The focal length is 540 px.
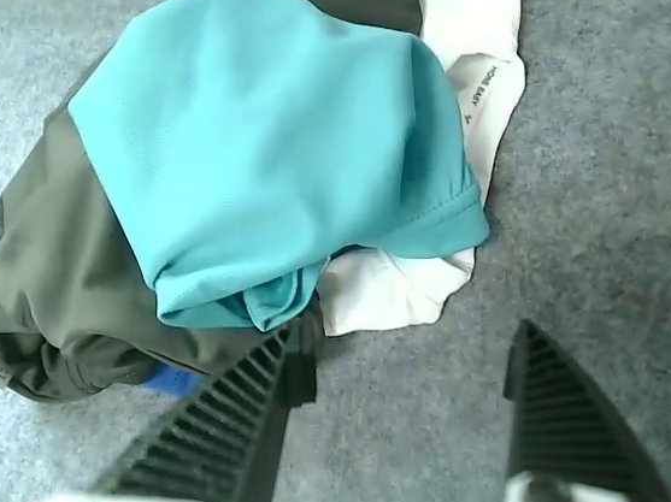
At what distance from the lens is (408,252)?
0.859ft

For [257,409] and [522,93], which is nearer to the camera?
[257,409]

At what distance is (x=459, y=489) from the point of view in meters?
0.25

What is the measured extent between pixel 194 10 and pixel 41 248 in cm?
12.9

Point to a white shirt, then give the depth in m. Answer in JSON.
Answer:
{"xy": [474, 25], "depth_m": 0.301}

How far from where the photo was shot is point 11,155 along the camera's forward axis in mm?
403

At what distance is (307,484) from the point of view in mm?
267

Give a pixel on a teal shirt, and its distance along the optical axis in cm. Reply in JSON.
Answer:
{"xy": [276, 133], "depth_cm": 21.4}

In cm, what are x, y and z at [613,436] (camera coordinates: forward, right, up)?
(8.8, 4.5, -3.0)

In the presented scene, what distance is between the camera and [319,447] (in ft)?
0.89

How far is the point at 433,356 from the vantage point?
0.27 m

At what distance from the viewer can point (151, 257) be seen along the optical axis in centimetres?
22.0

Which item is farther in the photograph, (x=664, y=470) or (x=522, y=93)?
(x=522, y=93)

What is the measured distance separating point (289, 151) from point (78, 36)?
305mm

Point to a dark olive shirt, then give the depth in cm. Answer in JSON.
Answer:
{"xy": [46, 278], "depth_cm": 25.2}

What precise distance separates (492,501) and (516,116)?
0.19 meters

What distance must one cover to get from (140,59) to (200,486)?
197 millimetres

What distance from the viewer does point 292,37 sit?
234 mm

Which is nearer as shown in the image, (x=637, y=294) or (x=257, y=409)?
(x=257, y=409)

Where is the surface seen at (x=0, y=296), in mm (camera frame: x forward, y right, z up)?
(270, -163, -22)
